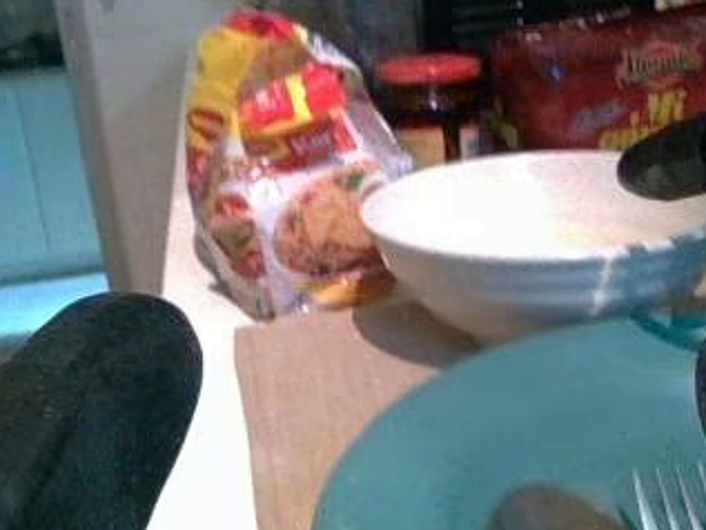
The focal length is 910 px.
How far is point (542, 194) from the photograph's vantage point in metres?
0.442

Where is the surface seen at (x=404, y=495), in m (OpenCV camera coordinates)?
(0.014, 0.062, 0.246)

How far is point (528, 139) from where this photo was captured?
1.609 ft

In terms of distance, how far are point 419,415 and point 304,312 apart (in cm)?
17.6

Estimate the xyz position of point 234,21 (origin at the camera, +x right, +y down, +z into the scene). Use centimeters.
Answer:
(-6.6, -13.6, 50.6)

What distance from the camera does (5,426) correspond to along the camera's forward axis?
7.0 cm

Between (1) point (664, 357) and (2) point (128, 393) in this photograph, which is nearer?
(2) point (128, 393)

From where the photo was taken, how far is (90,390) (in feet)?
0.250

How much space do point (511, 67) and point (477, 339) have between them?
19.3 cm

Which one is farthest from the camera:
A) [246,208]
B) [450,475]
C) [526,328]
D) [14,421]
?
[246,208]

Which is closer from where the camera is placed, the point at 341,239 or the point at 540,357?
the point at 540,357

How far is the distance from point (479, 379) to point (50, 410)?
0.732ft

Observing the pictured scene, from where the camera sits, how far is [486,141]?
20.60 inches

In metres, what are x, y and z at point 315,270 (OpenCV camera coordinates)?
(-0.018, 0.003, 0.435)

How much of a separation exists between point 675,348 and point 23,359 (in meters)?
0.260

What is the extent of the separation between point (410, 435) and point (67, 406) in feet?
0.647

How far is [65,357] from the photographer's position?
7.9cm

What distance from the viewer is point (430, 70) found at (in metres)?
0.517

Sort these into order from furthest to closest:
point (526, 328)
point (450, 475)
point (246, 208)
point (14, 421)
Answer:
point (246, 208)
point (526, 328)
point (450, 475)
point (14, 421)

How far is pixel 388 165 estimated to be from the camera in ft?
1.501

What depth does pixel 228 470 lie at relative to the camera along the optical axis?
0.319 meters

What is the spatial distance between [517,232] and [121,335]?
0.364 meters

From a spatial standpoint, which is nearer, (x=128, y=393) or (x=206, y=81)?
(x=128, y=393)
